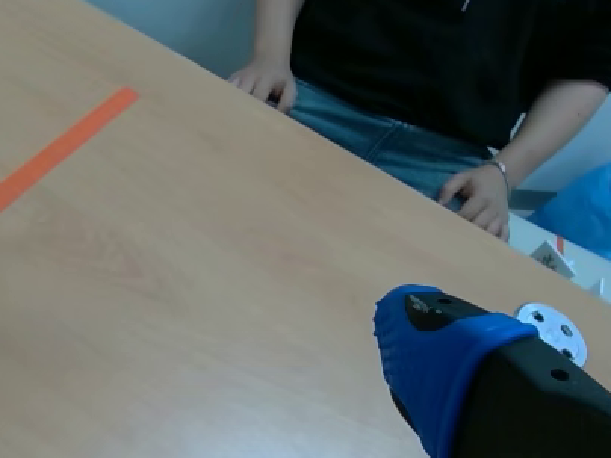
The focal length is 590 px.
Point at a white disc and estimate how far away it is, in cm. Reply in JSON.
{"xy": [558, 331], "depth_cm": 59.0}
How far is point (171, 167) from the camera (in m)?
0.554
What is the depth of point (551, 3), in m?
0.754
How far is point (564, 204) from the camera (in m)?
1.567
